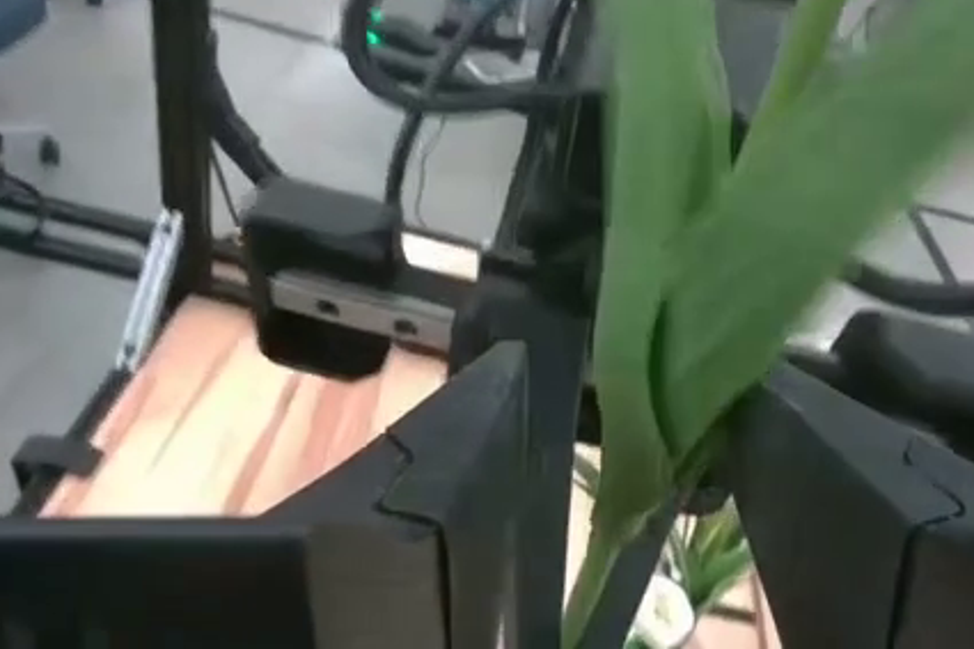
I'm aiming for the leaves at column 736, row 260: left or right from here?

right

